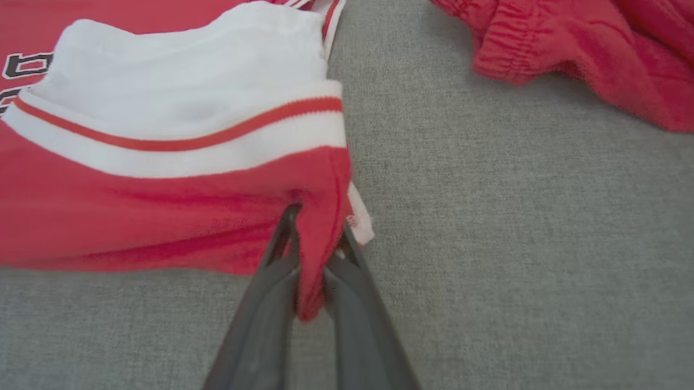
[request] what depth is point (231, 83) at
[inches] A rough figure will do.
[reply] 5 in
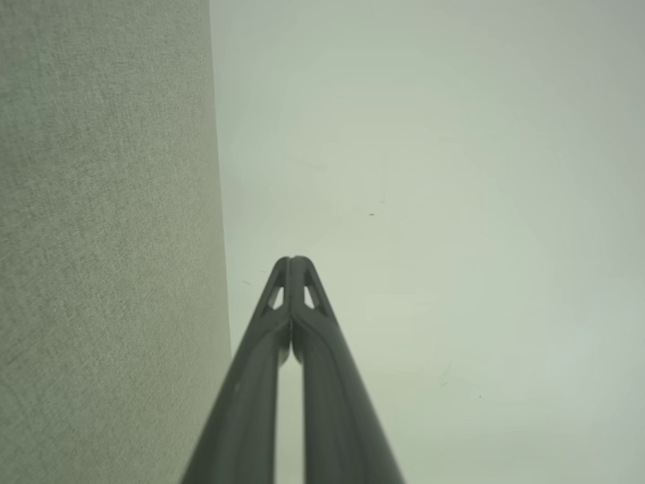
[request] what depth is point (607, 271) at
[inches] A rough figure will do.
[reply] 22 in
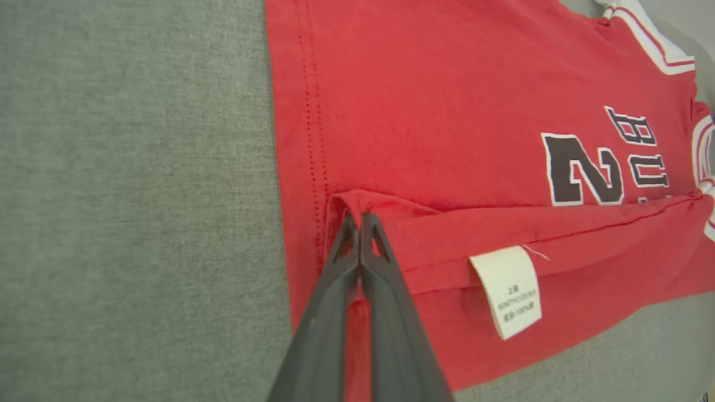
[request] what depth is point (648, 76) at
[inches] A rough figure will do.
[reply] 8 in
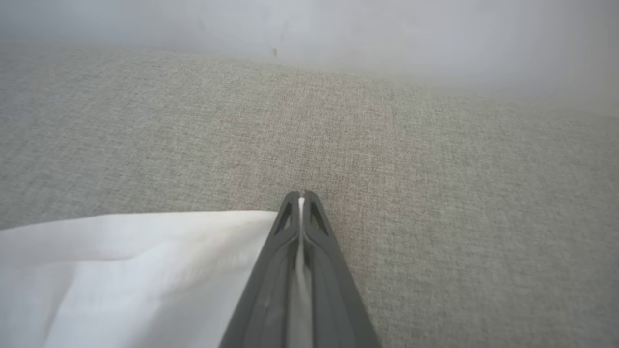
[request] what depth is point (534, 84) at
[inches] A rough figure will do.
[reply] 9 in
